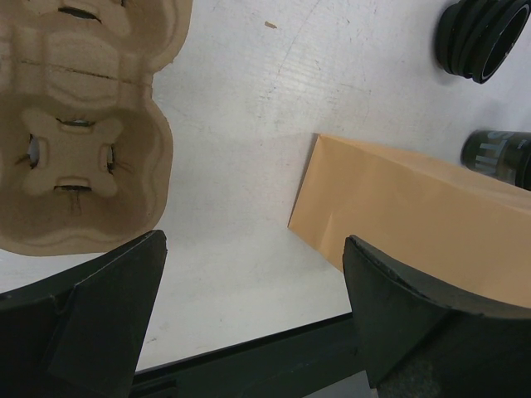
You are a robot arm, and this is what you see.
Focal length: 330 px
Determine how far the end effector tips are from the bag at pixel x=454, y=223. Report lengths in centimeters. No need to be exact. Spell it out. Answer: Fourteen centimetres.
